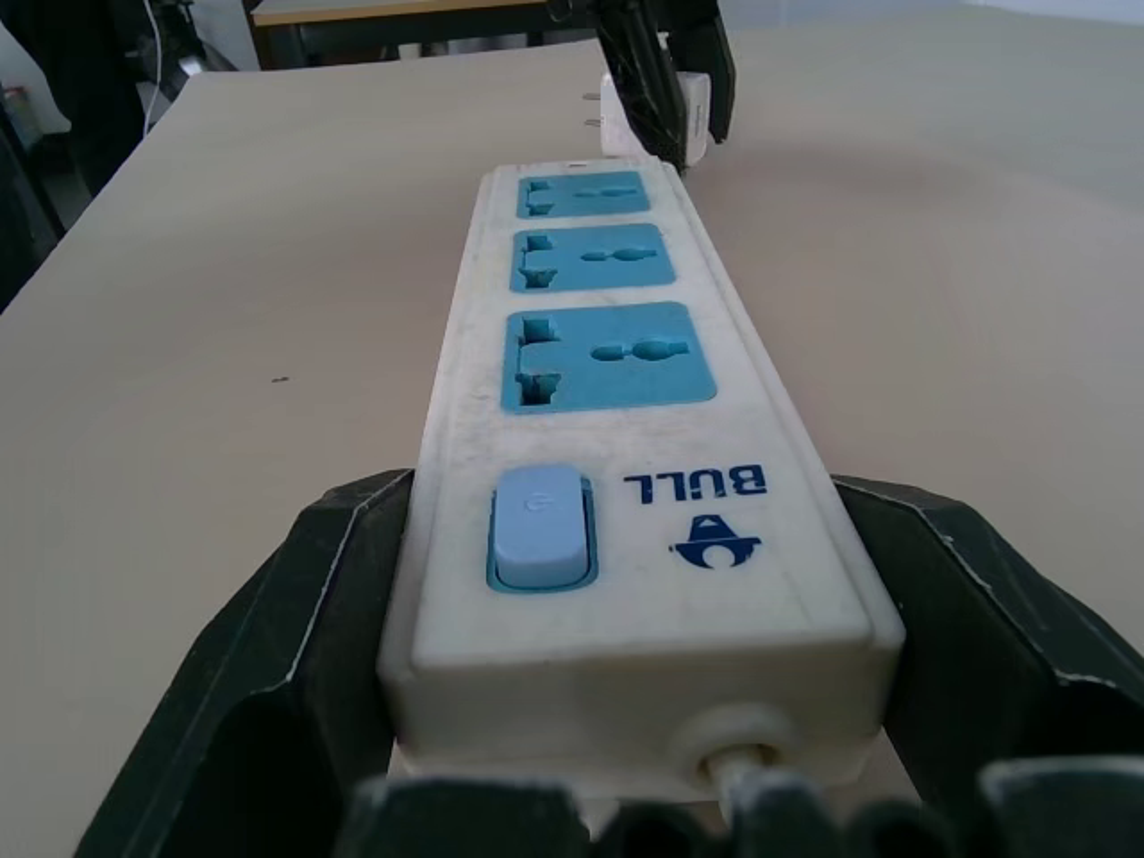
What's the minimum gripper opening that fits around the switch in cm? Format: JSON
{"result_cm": 1.1}
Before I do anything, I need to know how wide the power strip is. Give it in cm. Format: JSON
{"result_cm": 5.8}
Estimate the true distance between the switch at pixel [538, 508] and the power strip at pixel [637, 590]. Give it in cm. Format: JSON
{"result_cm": 1.5}
